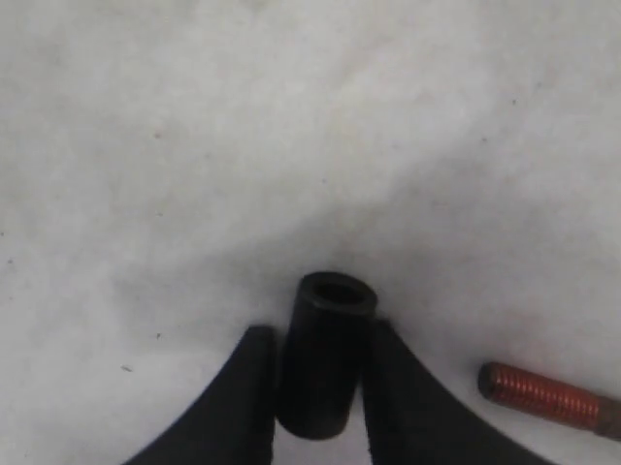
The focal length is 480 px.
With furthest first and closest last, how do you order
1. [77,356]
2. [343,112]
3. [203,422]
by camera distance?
[77,356]
[343,112]
[203,422]

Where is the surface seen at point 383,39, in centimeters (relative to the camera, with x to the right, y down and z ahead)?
(1.4, -3.4, 9.3)

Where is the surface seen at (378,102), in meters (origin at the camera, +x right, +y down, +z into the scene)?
(0.014, -0.023, 0.098)

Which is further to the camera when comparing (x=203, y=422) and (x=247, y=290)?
(x=247, y=290)

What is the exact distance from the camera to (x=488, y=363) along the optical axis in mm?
117

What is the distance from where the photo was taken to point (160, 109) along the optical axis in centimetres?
9.8

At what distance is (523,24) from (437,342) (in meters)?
0.074

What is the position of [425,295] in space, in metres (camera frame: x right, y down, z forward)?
(0.027, 0.020, 0.113)

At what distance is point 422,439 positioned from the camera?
0.070 metres

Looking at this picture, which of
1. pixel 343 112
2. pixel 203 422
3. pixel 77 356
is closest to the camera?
pixel 203 422

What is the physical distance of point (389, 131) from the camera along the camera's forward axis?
10.0cm

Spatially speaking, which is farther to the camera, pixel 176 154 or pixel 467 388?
pixel 467 388

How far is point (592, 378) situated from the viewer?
0.121 metres

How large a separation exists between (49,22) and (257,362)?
7.8 centimetres

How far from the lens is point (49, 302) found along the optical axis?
114mm

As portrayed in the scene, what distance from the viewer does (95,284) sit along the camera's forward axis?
0.112 meters

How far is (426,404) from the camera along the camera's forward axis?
0.261ft

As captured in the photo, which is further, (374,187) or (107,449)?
(107,449)

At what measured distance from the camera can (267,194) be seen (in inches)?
4.11

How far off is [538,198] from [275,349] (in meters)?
0.069

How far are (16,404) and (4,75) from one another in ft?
0.277

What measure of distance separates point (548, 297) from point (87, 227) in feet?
0.353

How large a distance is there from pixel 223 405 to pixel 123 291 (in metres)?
0.046
